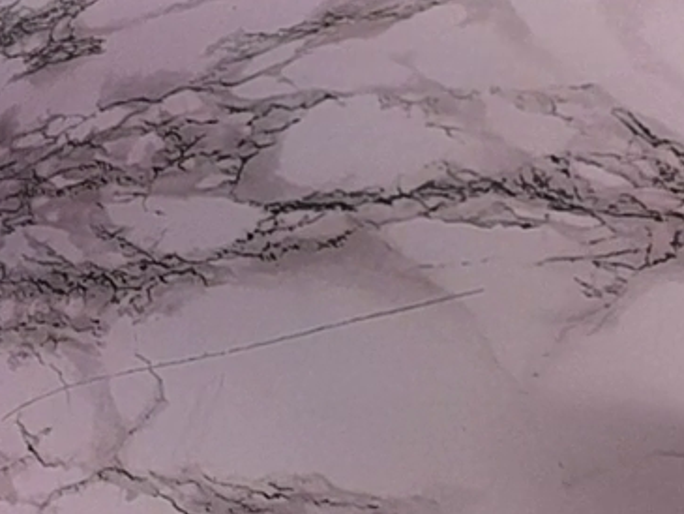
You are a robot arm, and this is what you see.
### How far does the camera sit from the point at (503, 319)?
~184 mm

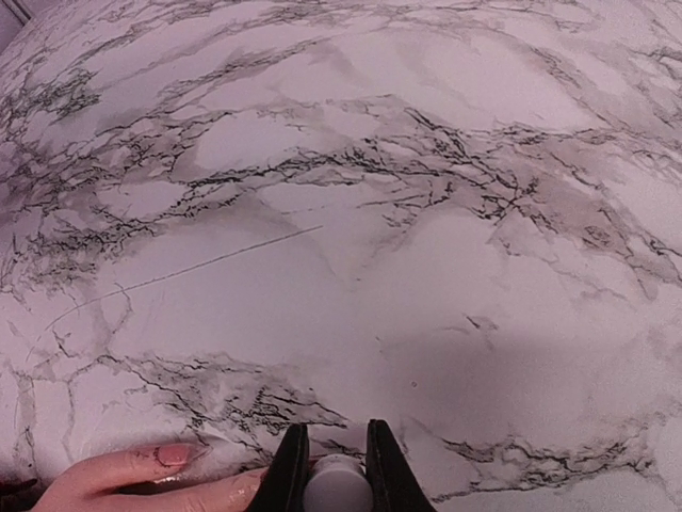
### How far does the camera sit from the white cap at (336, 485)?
~64 mm

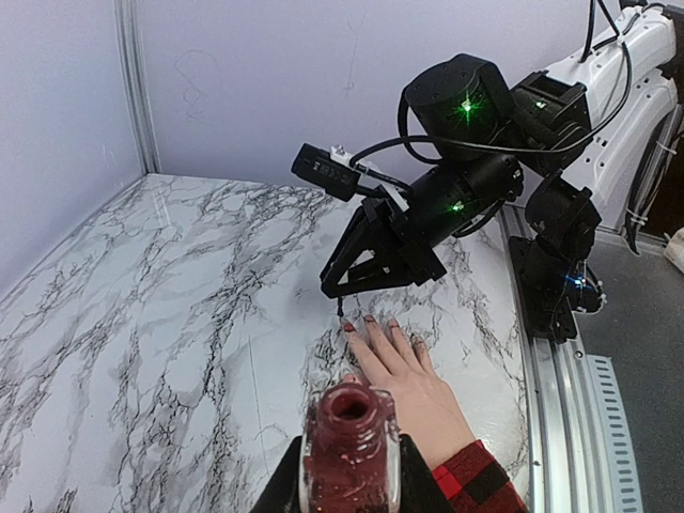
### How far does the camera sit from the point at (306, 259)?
~472 mm

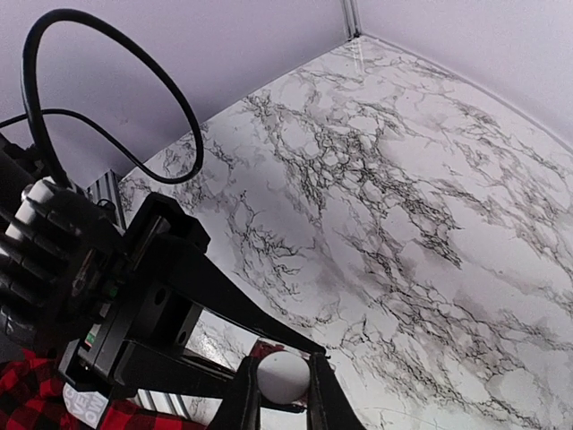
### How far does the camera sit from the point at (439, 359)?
~284 mm

